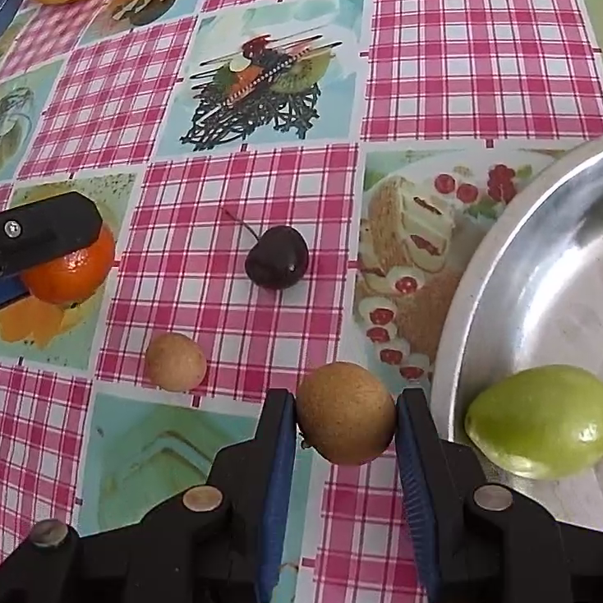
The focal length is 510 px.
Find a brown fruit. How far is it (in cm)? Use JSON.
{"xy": [347, 421], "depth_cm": 11.1}
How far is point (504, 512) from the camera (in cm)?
7.4
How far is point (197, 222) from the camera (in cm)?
24.4
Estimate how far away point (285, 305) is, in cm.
21.6
